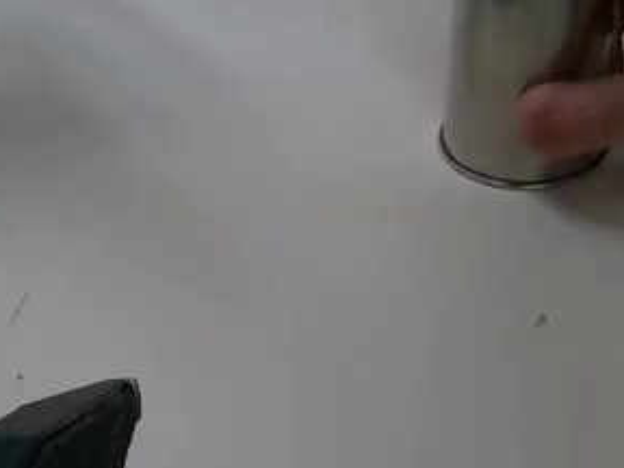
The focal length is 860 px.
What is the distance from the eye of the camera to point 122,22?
40.9 cm

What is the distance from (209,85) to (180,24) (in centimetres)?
5.8

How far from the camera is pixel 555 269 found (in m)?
0.25

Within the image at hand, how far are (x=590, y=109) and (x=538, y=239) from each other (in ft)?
0.14

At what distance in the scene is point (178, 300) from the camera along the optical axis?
0.854 feet

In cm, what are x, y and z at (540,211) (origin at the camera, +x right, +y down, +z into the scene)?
(7.3, -0.7, 27.4)

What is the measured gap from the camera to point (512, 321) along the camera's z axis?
0.790ft

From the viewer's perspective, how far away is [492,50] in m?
0.26

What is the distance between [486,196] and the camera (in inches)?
11.23

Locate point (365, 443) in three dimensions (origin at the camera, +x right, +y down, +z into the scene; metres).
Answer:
(0.013, 0.052, 0.210)

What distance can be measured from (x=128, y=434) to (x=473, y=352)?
14.7cm

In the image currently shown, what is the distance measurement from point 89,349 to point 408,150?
5.24 inches

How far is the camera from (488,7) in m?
0.26

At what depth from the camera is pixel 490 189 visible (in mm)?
287

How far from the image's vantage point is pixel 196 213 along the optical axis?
0.966ft

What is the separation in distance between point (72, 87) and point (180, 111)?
5.5cm

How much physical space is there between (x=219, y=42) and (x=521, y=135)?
0.17 m

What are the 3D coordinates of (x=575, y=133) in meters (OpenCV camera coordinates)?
(0.077, -0.029, 0.253)
